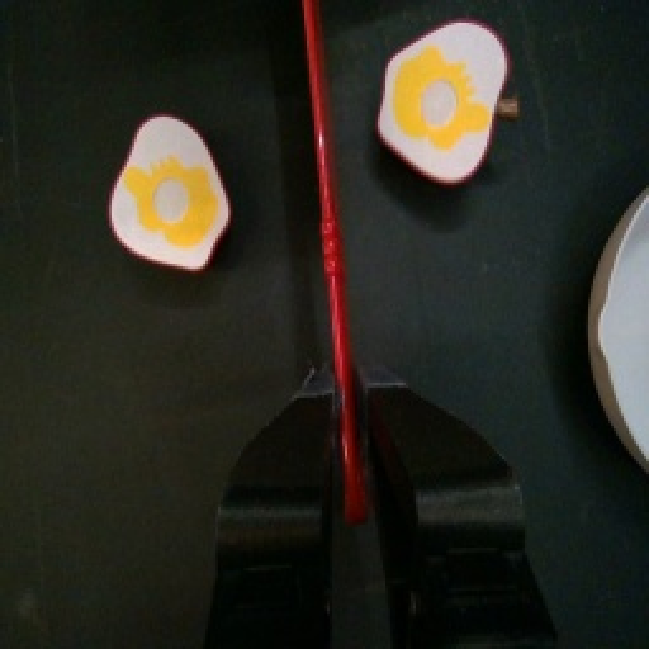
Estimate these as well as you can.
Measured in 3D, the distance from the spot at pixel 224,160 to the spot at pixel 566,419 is 19.5 cm.
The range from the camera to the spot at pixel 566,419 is 18.3 cm.
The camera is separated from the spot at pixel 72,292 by 21.5 cm.
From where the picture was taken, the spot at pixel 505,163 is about 19.7 cm away.
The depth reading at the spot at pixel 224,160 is 21.3 cm.
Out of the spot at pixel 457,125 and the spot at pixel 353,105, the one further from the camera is the spot at pixel 353,105.
